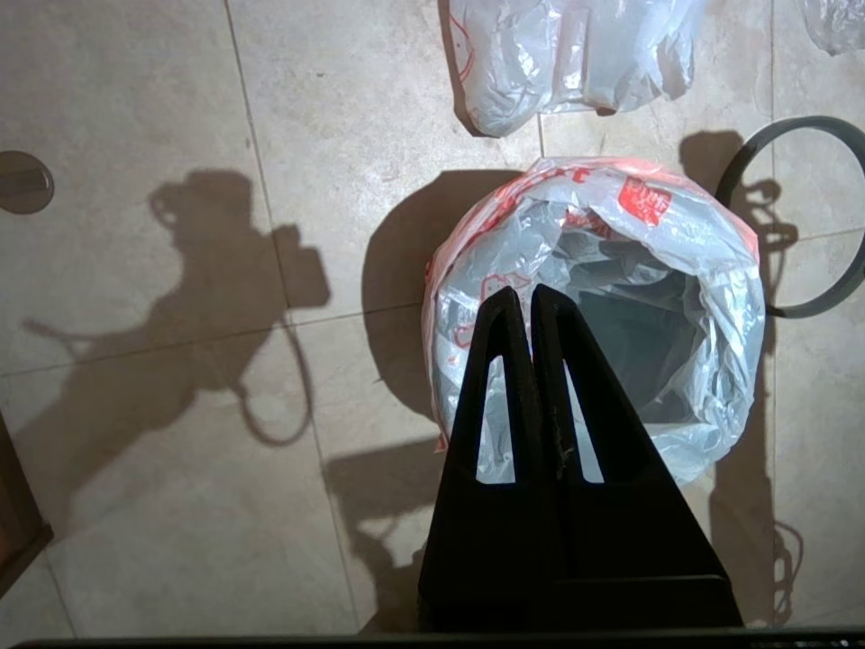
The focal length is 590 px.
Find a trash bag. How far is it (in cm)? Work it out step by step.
Position in the image: (550, 55)
Edges: (456, 68), (692, 68)
Size in pixels = 692 - 456 = 236 px
True size: about 23.1 cm
Distance from the camera = focal length * true size / size in pixels = 590 * 23.1 / 236 = 57.8 cm
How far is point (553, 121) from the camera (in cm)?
67.0
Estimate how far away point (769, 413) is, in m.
0.826
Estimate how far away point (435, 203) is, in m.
0.665
